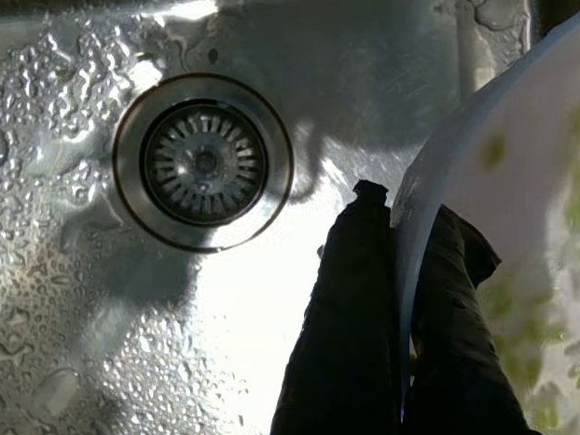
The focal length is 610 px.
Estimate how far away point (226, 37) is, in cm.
37.1
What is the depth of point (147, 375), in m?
0.42
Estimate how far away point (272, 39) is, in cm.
37.5
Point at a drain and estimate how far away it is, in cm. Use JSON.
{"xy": [202, 153], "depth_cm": 39.0}
